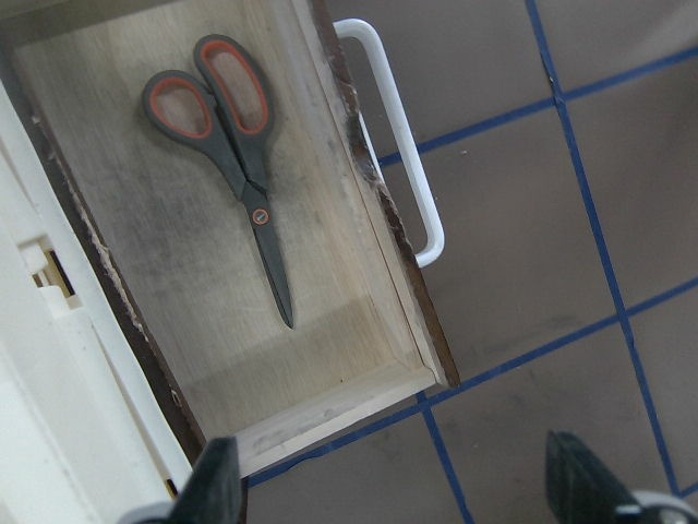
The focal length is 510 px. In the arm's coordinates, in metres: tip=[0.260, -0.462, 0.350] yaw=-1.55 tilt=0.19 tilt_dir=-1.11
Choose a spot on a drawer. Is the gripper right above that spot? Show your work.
Drawer: at (160, 226)
Where the gripper would land: (320, 338)
Offset right in the image ≈ -0.105 m
Offset up in the image ≈ 0.081 m
Image right, in the arm's axes = (cos(yaw), sin(yaw)) = (cos(-1.55), sin(-1.55)) = (0.021, -1.000)
Image up, in the arm's axes = (-sin(yaw), cos(yaw)) = (1.000, 0.021)
Move = offset right × image right + offset up × image up = -0.105 × (0.021, -1.000) + 0.081 × (1.000, 0.021) = (0.079, 0.107) m
Target = tip + move = (0.260, -0.462) + (0.079, 0.107) = (0.339, -0.355) m
Distance to move = √(0.079² + 0.107²) = 0.133 m
Lined up (within 0.02 m)? 0.133 ≥ 0.02, so no
